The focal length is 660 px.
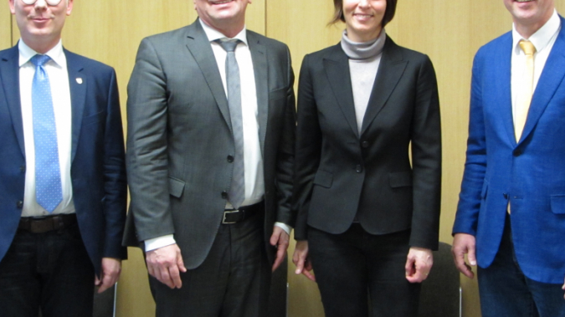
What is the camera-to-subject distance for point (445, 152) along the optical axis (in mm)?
3378

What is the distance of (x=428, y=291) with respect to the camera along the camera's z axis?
3.17 meters

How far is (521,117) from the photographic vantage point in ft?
6.84

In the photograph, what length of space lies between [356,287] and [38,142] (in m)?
1.26

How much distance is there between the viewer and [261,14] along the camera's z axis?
3369mm

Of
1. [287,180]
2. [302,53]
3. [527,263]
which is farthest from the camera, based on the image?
[302,53]

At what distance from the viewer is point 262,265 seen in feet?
7.72

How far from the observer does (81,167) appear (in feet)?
7.81

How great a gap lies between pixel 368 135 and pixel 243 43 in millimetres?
552

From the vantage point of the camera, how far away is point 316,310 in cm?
342

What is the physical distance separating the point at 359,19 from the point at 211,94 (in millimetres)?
594

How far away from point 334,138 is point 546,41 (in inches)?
30.3

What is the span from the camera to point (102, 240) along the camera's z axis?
245 cm

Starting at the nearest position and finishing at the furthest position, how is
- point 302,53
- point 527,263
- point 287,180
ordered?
point 527,263, point 287,180, point 302,53

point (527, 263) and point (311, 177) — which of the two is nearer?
point (527, 263)

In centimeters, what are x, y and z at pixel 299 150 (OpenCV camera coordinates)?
(6, -3, 245)

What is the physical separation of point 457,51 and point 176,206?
6.01 feet

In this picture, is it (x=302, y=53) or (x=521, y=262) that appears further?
(x=302, y=53)

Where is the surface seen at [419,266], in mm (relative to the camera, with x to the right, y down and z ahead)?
(480, 378, 2294)

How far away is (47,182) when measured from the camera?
235cm

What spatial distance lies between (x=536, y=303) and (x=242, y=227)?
3.29ft

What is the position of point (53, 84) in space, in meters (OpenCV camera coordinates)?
(-0.84, -0.27, 2.42)

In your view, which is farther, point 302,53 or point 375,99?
point 302,53
